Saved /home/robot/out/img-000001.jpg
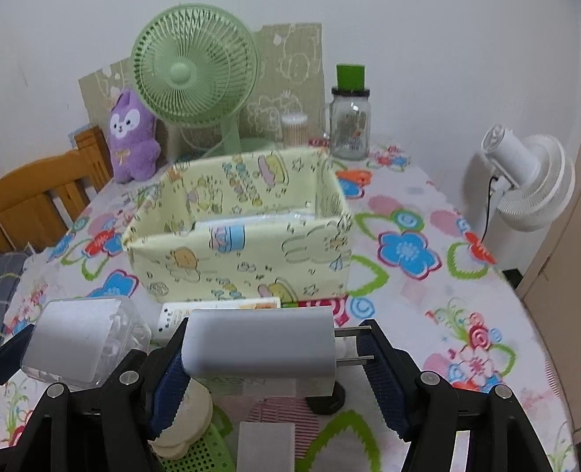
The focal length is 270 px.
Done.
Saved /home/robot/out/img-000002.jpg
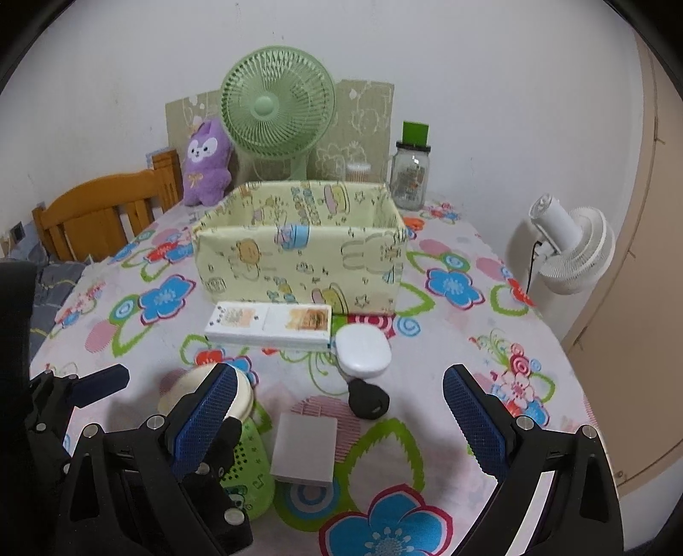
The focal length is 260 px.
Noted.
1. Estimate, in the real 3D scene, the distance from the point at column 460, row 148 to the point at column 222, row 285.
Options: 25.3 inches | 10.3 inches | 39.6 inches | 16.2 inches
25.3 inches
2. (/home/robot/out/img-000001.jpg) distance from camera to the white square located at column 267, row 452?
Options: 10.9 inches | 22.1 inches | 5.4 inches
5.4 inches
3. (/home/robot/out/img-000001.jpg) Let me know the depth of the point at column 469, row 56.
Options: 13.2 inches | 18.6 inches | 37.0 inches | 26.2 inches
18.6 inches
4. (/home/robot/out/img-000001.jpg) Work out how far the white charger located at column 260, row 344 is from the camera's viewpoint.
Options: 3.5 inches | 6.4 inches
3.5 inches
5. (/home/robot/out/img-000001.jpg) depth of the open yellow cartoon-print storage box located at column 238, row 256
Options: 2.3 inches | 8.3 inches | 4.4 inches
8.3 inches
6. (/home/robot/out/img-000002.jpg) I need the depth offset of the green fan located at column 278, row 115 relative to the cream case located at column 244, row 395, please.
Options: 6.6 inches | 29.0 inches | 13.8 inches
6.6 inches
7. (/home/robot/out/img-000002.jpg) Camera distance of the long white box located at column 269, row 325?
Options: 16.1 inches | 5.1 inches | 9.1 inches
9.1 inches
